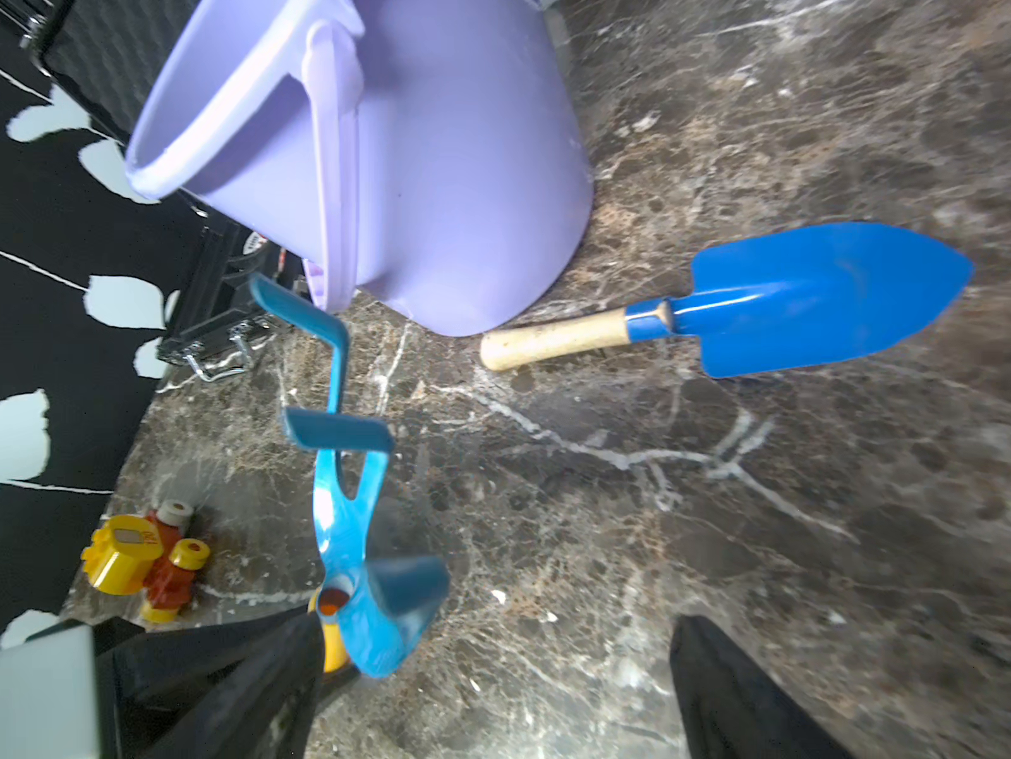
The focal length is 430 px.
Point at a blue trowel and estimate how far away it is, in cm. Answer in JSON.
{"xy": [811, 296], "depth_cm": 17.9}
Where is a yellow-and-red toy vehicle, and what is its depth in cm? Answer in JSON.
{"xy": [148, 565], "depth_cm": 35.6}
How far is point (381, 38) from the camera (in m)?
0.134
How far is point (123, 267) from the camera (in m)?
0.605
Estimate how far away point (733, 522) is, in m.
0.175
